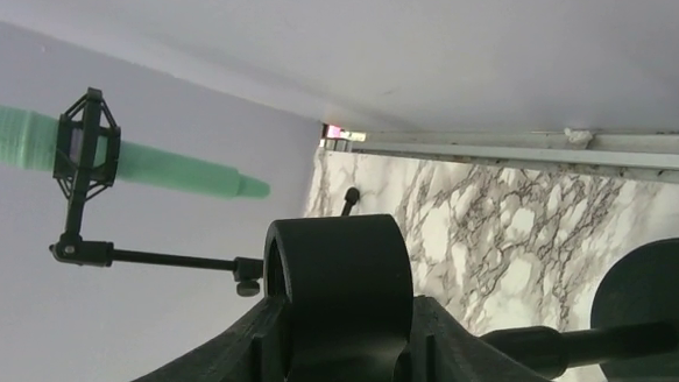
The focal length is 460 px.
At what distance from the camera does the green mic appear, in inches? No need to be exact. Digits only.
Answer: 13
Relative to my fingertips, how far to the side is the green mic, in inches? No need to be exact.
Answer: left by 10
